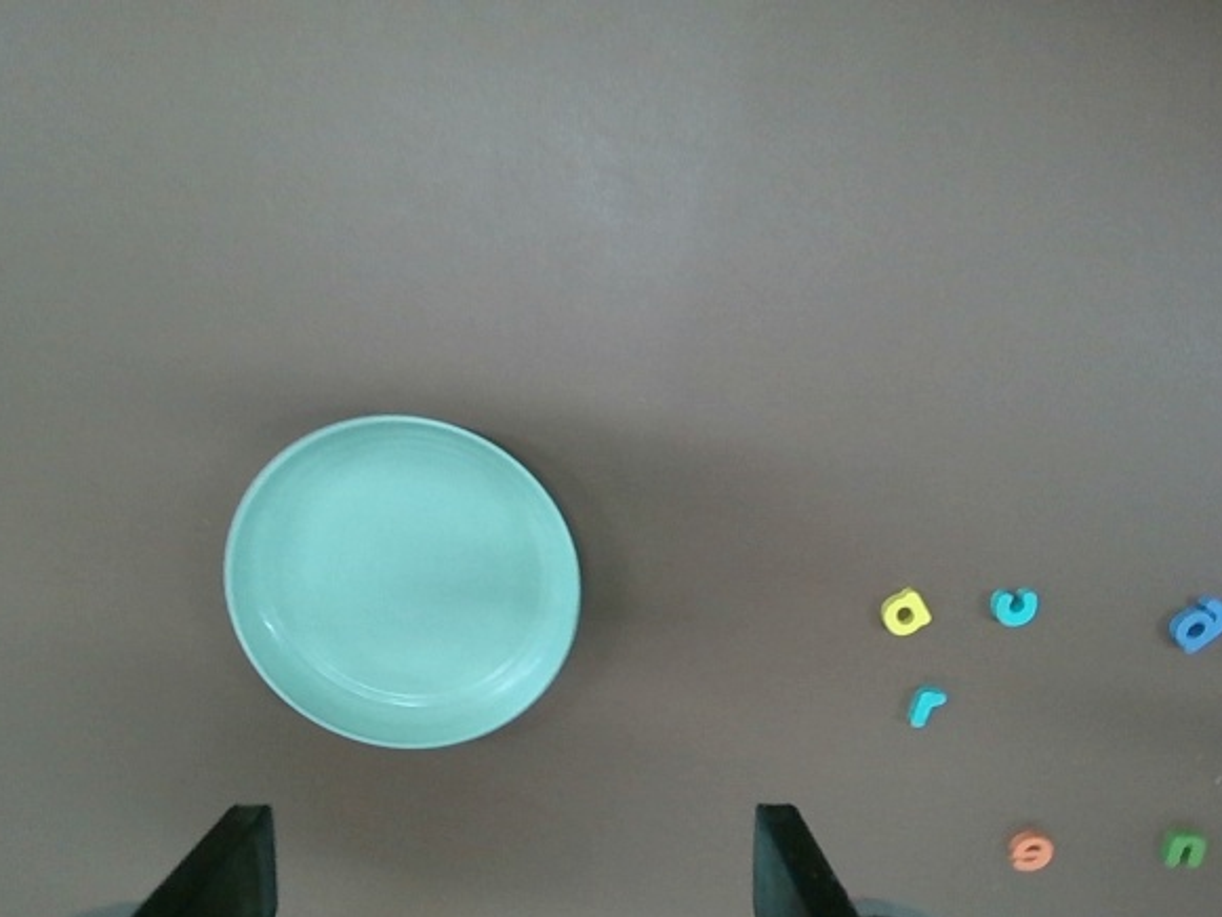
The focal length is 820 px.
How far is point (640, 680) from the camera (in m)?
0.50
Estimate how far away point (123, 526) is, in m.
0.47
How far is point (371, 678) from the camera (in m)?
0.49
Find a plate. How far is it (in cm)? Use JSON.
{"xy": [404, 568], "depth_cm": 47.5}
